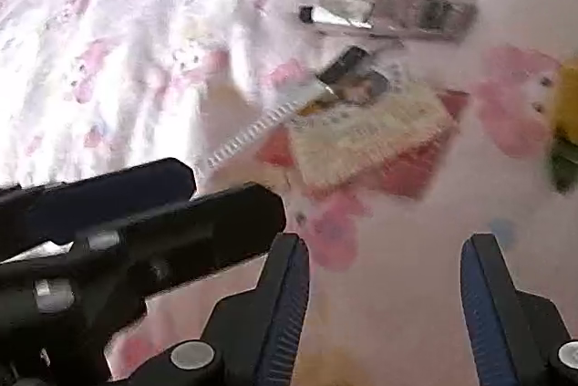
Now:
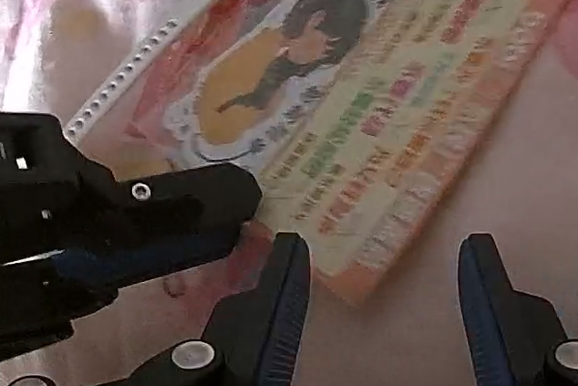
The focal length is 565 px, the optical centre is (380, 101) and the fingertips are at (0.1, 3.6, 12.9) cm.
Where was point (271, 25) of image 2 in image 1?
[345, 112]
